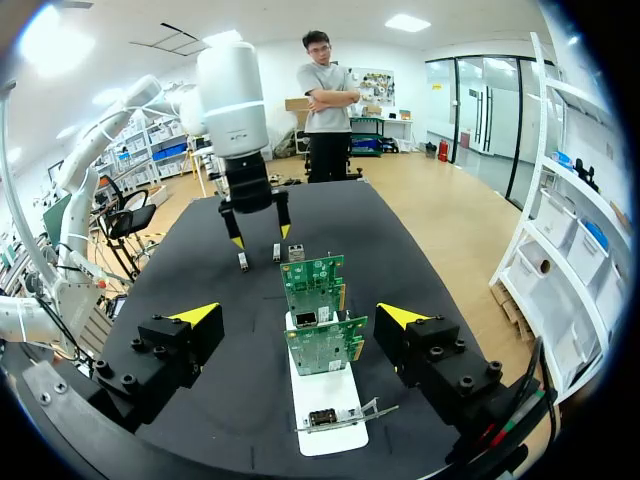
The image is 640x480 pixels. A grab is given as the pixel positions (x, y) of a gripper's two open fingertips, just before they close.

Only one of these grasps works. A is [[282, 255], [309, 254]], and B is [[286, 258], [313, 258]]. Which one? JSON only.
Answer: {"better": "A", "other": "slips"}

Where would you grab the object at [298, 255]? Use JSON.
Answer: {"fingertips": [[284, 255], [308, 252]]}

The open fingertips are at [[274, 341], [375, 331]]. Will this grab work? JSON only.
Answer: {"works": true}

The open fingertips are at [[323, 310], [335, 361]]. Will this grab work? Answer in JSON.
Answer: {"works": true}

